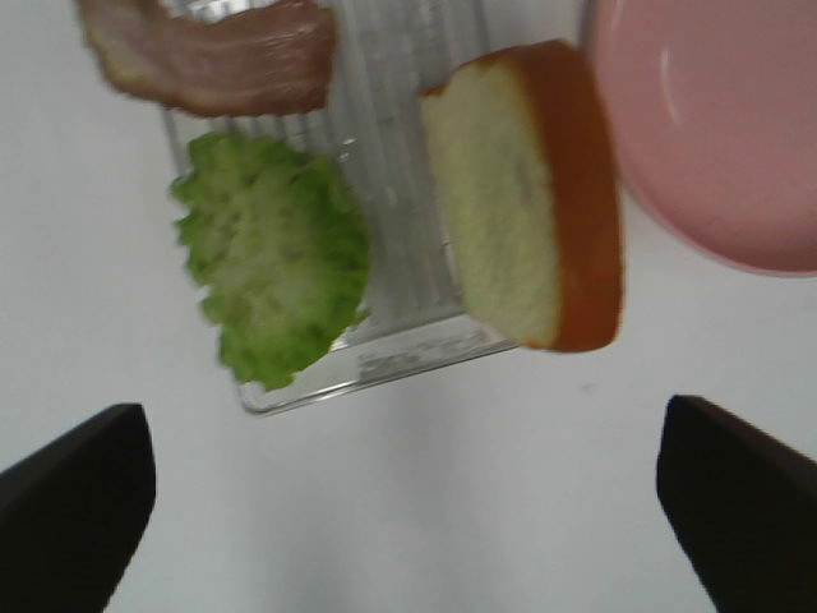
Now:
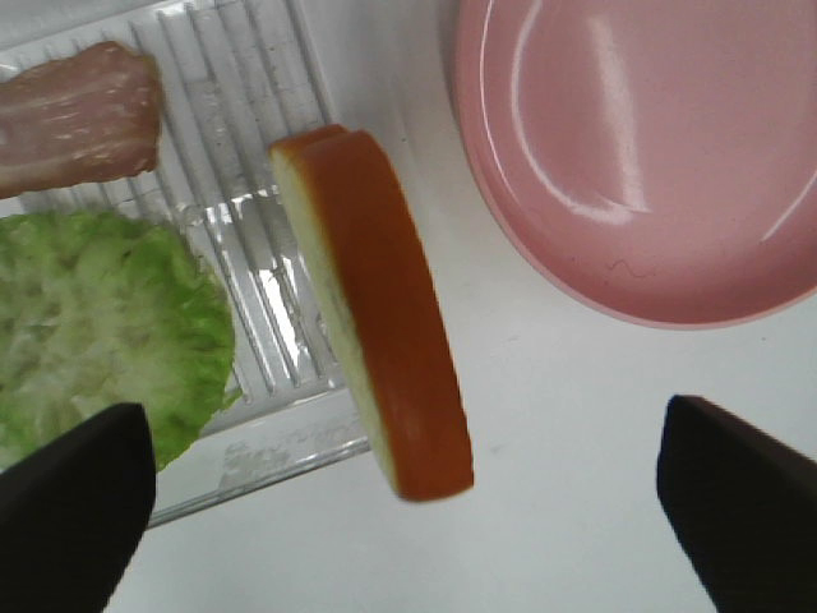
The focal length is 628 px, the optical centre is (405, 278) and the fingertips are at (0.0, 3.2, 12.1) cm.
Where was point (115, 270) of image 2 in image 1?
[282, 192]
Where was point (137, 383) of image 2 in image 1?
[289, 293]
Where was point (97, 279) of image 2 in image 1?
[268, 198]
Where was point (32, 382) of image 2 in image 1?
[221, 271]
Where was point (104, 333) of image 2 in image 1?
[269, 246]
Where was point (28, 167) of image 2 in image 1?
[225, 96]
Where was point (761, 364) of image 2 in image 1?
out of view
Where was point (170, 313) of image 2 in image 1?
[321, 235]
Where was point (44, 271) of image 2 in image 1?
[231, 183]
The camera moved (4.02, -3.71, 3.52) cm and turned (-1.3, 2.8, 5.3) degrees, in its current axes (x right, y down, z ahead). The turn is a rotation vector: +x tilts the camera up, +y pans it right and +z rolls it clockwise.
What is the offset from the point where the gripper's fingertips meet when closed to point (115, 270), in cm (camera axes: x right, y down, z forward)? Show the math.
In image 1: (282, 192)
Lens distortion: small
Corrected for the turn = (282, 192) rotated by (1.3, -2.8, -5.3) degrees = (241, 190)
Parallax in x = 241 - 115 = 126 px
Pixels from centre = 241 - 405 = -164 px
Depth = (focal length * move right - pixels from centre * move ahead) / parallax = (628 * 4.02 - (-164) * 3.52) / 126 = (2524.56 - (-577.28)) / 126 = 3101.84 / 126 = 24.6 cm
Right of the camera ≈ -11.2 cm
Down from the camera ≈ -0.3 cm
From the fingertips = (right, down, depth) - fingertips = (-11.2, -0.3, 24.6) - (0.0, 3.2, 12.1) = (-11.2, -3.5, 12.5) cm
If I closed now, would that point be between the fingertips? no
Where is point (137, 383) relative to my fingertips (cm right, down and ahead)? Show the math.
In image 1: (289, 293)
Lens distortion: small
Corrected for the turn = (289, 293) rotated by (1.3, -2.8, -5.3) degrees = (258, 291)
Parallax in x = 258 - 137 = 121 px
Pixels from centre = 258 - 405 = -147 px
Depth = (focal length * move right - pixels from centre * move ahead) / parallax = (628 * 4.02 - (-147) * 3.52) / 121 = (2524.56 - (-517.44)) / 121 = 3042 / 121 = 25.1 cm
Right of the camera = (x - centre x) * depth / focal length = (137 - 405) * 25.1 / 628 = -10.7 cm
Down from the camera = (y - centre y) * depth / focal length = (383 - 278) * 25.1 / 628 = 4.2 cm
From the fingertips = (right, down, depth) - fingertips = (-10.7, 4.2, 25.1) - (0.0, 3.2, 12.1) = (-10.7, 1.0, 13.0) cm
If I closed now, would that point be between the fingertips? no
